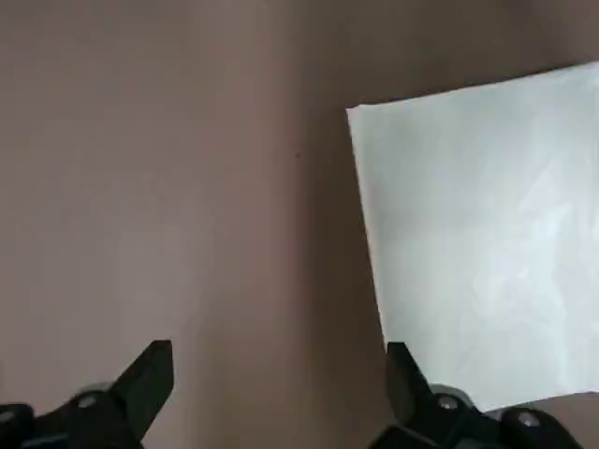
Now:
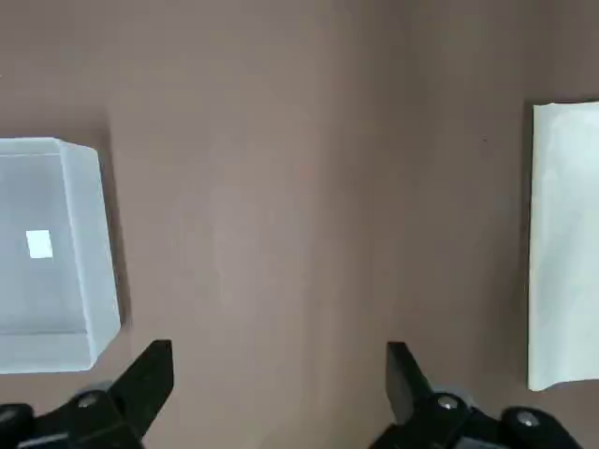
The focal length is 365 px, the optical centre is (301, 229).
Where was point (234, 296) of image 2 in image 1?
[22, 377]
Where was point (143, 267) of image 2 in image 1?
out of view
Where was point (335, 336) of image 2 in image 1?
hidden
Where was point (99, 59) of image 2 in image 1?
out of view
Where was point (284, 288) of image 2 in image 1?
[85, 359]
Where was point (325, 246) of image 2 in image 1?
[125, 304]
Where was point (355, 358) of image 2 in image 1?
[187, 431]
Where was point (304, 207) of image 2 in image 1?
[91, 260]
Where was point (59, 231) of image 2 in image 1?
out of view
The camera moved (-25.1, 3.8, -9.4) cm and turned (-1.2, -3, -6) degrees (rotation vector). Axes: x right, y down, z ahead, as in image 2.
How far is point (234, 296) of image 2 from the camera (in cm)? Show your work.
In image 1: (22, 377)
Lens distortion: small
Without the rotation = (22, 377) rotated by (1.2, 3, 6) degrees = (40, 335)
Disparity in x = 40 - 234 = -194 px
Pixels from centre = 40 - 301 = -261 px
Depth = (focal length * move right - pixels from centre * move ahead) / disparity = (365 * (-25.1) - (-261) * (-9.4)) / (-194) = (-9161.5 - 2453.4) / (-194) = -11614.9 / (-194) = 59.9 cm
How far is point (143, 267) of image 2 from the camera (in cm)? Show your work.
In image 1: out of view, so can't triangulate
Depth by eye ≈ 58.3 cm
